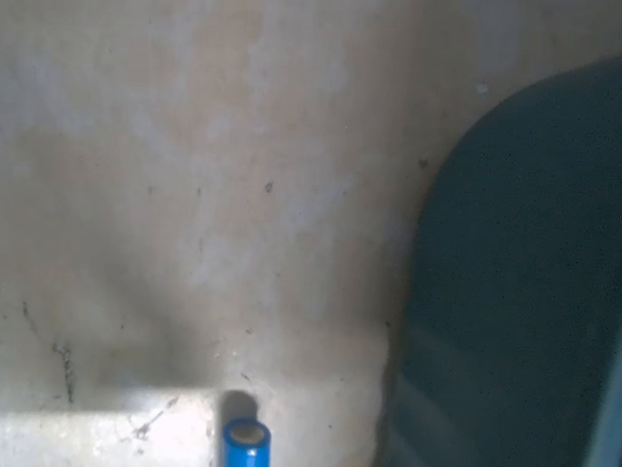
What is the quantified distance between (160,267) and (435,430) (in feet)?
0.26

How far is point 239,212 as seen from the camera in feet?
0.35

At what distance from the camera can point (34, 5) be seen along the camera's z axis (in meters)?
0.08

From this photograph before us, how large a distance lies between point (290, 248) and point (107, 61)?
63 millimetres

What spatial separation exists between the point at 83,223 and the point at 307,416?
0.08 metres

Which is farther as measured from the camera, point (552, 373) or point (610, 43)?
point (610, 43)

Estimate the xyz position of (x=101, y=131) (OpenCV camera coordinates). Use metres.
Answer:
(-0.051, -0.023, 0.092)

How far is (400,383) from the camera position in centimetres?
12.6

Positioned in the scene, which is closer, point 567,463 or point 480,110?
point 567,463

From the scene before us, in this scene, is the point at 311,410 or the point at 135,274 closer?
the point at 135,274

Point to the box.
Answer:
[525, 291]

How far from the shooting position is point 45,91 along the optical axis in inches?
3.41

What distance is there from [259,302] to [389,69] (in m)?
0.07

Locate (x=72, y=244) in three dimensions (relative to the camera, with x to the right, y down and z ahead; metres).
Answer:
(-0.060, 0.002, 0.092)

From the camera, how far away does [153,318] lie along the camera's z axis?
102 millimetres

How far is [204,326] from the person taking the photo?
0.11 metres

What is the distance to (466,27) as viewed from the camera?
0.407 ft

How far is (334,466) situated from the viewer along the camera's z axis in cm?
13.0
